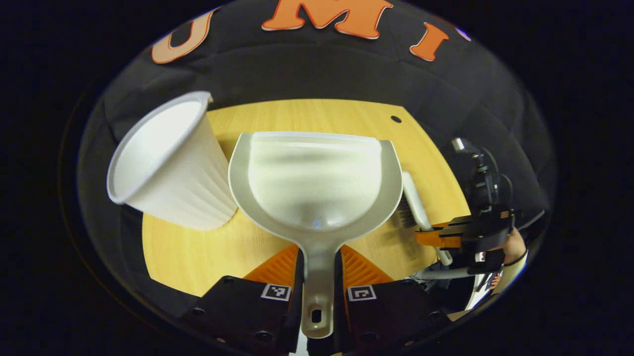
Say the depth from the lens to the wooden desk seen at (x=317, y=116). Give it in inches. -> Depth: 19.2in.
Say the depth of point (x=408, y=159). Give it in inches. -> Depth: 18.5in.
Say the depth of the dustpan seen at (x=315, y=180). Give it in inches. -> Depth: 6.7in.
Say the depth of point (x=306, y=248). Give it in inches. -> Depth: 5.0in.
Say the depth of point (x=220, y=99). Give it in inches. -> Depth: 15.6in.
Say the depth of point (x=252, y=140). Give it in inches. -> Depth: 6.6in.
